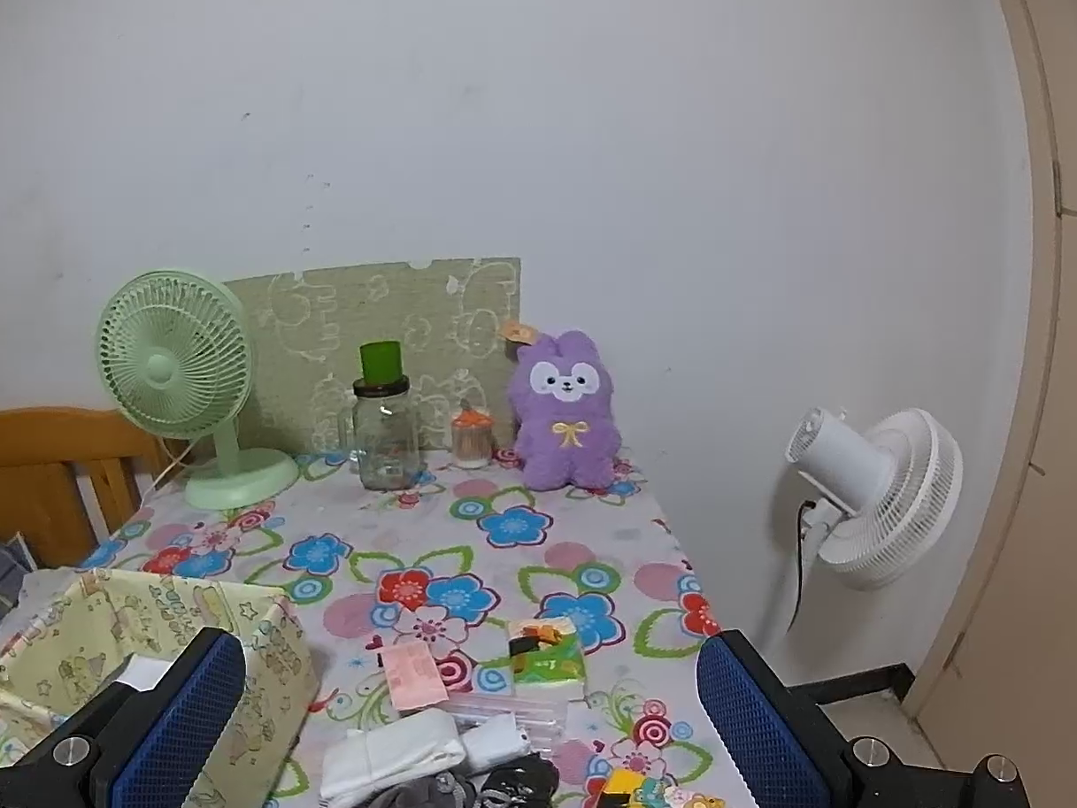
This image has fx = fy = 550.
If a curtain were drawn across the photo starting from the left edge, would the green desk fan be hidden before the centre is?
Answer: yes
If this photo were printed on thin paper and viewed from the front, which side would the pale yellow cartoon-print fabric box at (112, 616) be on, right or left?
Answer: left
To approach the green desk fan from the side facing the purple plush rabbit, do I come in from the left or right, in the camera view?
Answer: right
With pixel x increasing to the right, is the image centre's x minus the pale yellow cartoon-print fabric box at (112, 616)'s x-coordinate negative or positive?
Answer: positive
